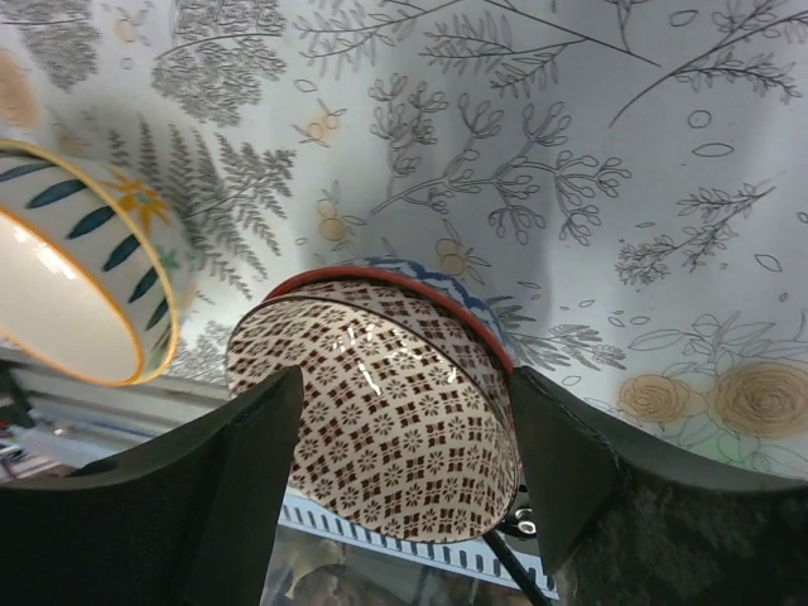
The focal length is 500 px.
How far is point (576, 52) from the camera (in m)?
0.160
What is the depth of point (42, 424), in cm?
43.5
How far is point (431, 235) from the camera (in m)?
0.211
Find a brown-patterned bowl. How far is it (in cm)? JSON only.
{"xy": [405, 451], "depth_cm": 22.5}
